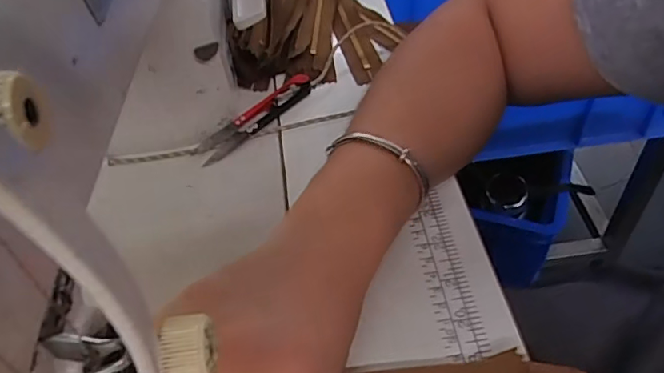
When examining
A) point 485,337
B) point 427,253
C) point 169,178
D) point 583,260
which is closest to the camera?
point 485,337

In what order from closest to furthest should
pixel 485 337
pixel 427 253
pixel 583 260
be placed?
1. pixel 485 337
2. pixel 427 253
3. pixel 583 260

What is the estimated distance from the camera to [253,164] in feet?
1.248

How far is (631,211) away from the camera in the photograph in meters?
0.942

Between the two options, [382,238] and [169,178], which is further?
[169,178]

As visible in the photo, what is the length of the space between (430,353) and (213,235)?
0.151m

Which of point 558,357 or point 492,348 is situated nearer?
point 492,348

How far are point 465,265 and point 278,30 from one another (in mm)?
259

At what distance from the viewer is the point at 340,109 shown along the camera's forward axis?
1.332ft

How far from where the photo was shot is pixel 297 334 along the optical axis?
8.50 inches

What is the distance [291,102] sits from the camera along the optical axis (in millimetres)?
413

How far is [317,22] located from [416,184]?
23.0 centimetres

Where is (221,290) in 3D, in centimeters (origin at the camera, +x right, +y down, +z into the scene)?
(-4.8, 4.5, 23.3)

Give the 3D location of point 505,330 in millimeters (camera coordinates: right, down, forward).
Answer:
(90, 75, 281)

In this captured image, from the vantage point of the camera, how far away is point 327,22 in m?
0.478

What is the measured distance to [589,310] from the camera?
1.536 ft

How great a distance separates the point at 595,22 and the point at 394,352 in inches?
8.23

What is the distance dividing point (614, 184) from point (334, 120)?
99.3 cm

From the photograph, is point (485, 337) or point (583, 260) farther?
point (583, 260)

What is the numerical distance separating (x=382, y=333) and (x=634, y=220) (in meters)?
0.843

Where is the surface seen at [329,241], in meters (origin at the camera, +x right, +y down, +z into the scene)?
(-0.001, 0.026, 0.256)

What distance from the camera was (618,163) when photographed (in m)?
1.165

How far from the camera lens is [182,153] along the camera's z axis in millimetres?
387
